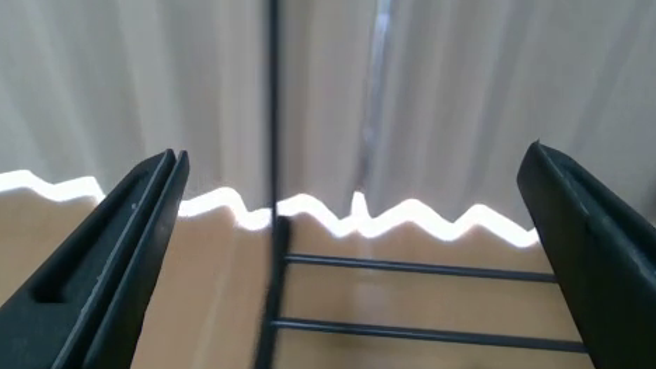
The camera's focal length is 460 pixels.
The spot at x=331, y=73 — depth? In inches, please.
~35 inches.

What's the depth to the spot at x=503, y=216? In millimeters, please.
~1076 millimeters.

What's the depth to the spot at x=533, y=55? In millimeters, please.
~838 millimeters.

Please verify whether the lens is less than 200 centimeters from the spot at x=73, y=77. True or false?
True.

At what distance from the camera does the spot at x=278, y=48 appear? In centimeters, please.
~59 centimeters.

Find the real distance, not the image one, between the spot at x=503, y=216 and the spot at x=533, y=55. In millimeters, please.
~392 millimeters.

